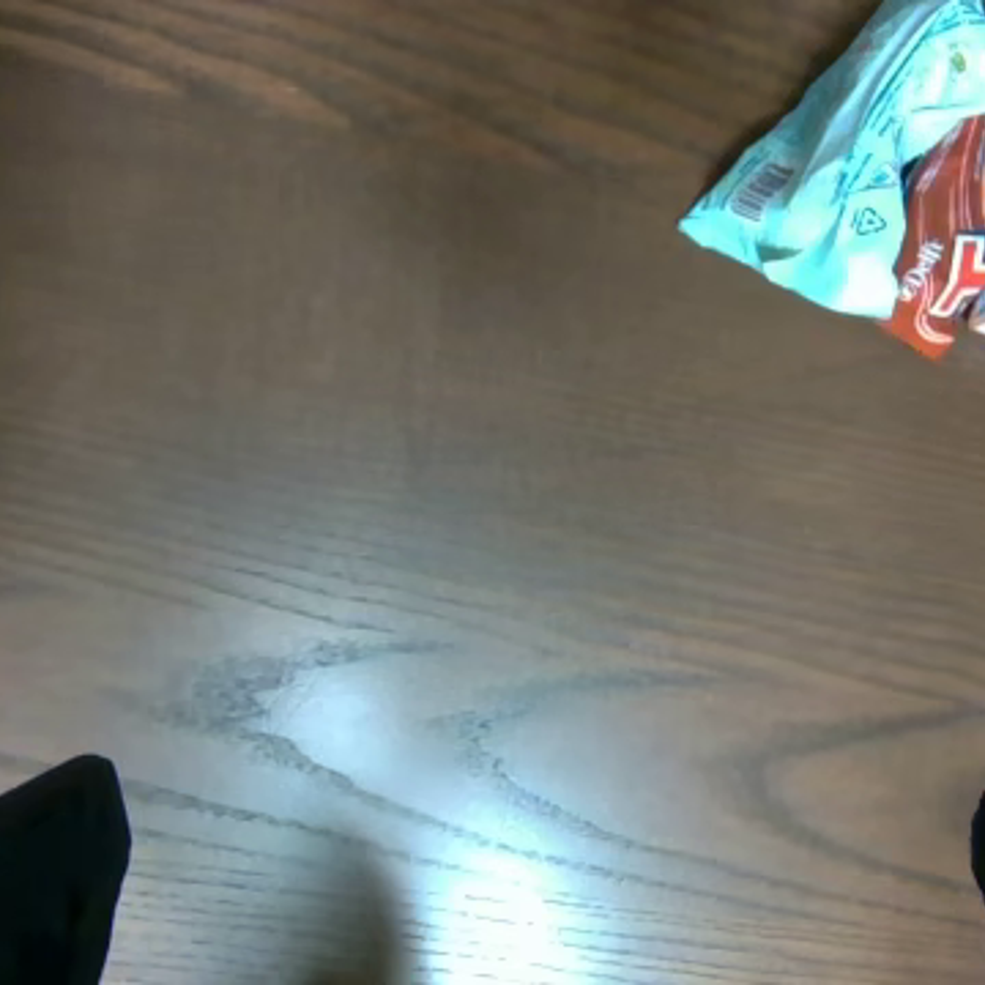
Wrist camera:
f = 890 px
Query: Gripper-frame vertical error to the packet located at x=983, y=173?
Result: 3.7 cm up
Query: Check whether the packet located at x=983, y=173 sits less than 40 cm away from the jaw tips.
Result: yes
